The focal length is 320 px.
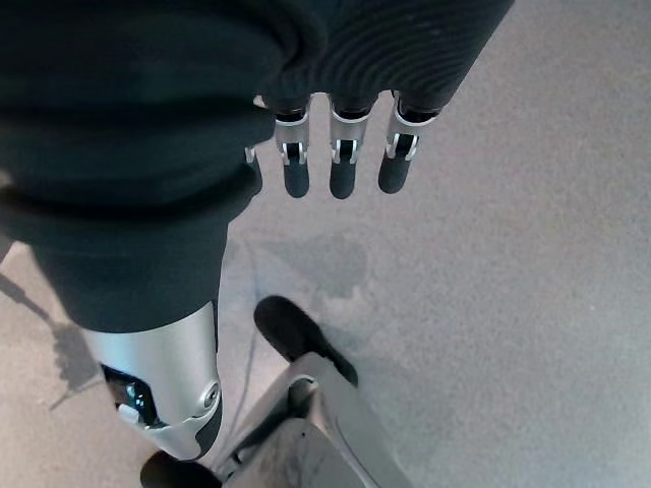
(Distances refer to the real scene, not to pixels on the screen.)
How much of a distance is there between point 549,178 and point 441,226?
0.17 metres

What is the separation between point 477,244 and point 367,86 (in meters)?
0.45

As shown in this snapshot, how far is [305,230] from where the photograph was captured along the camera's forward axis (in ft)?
1.63

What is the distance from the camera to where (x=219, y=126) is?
0.06 meters

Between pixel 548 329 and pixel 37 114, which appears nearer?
pixel 37 114

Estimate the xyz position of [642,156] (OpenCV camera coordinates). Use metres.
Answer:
(0.488, -0.150, 0.464)

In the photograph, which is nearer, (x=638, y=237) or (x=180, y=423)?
(x=180, y=423)

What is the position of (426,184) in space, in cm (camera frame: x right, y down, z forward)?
(17.6, -11.2, 48.4)

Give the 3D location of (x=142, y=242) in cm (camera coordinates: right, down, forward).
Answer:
(-3.2, -0.3, 6.2)

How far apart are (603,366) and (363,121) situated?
53.0 centimetres

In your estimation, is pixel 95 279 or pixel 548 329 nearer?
pixel 95 279

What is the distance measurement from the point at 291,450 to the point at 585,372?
0.47 meters

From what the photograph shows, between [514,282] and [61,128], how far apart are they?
53.6 centimetres

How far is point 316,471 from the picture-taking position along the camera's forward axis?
18.9 cm

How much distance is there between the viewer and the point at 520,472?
44.5cm

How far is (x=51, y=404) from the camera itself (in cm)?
52.9

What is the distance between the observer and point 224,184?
68 mm

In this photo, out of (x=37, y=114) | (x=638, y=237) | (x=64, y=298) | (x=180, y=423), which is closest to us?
(x=37, y=114)

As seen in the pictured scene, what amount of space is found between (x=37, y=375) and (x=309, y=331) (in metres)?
0.46

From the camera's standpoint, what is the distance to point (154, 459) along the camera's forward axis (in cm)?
50.4

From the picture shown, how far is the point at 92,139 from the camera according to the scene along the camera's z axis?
0.05 metres

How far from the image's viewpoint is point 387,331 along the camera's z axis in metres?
0.47

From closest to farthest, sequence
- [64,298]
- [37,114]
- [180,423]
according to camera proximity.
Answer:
[37,114] < [64,298] < [180,423]
